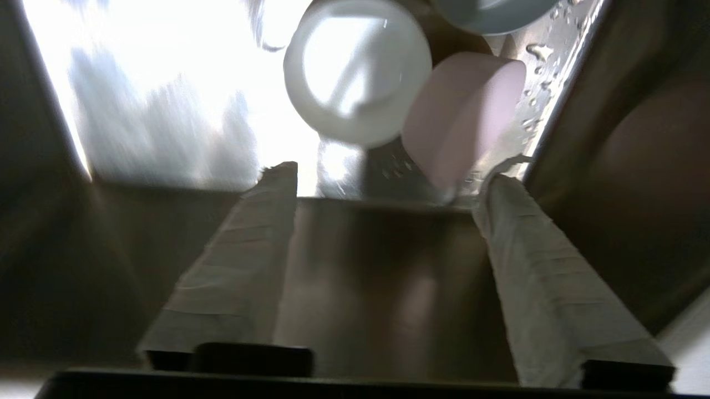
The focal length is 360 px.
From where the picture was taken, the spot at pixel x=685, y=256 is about 23.5 cm away.
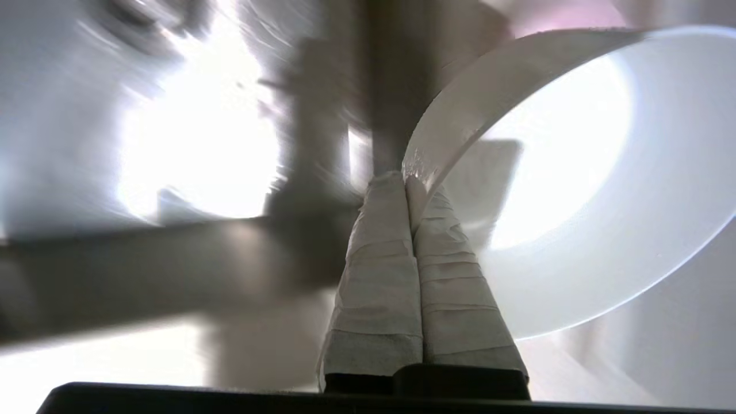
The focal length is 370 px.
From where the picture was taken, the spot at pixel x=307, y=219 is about 50.4 cm away.
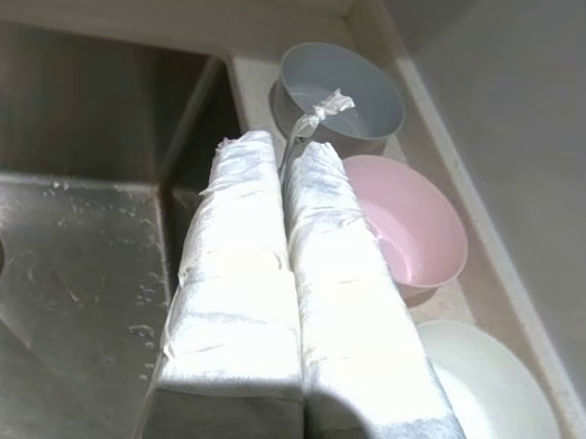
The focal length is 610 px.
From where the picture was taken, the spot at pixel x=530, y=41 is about 48.3 cm away.
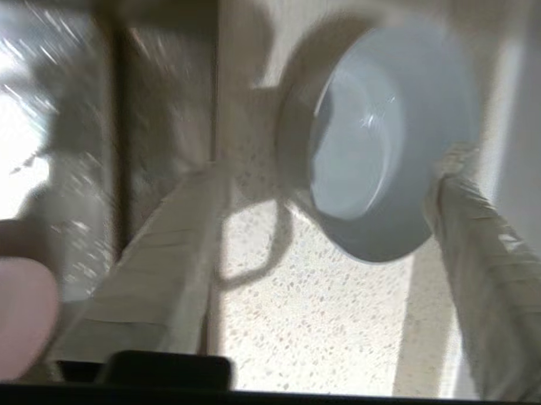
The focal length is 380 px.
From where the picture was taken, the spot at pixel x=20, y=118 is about 33.0 cm away.
